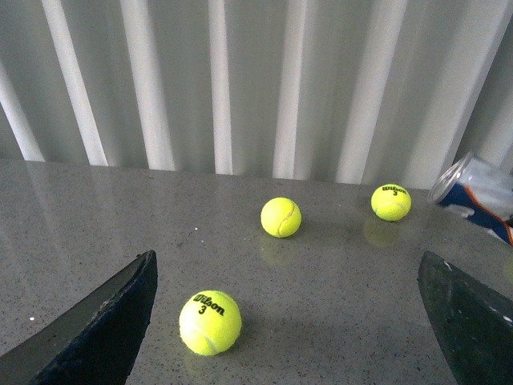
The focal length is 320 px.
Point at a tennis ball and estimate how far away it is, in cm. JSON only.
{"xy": [211, 321], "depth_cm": 32.9}
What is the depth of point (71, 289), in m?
0.425
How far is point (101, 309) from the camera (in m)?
0.072
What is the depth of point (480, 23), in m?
0.530
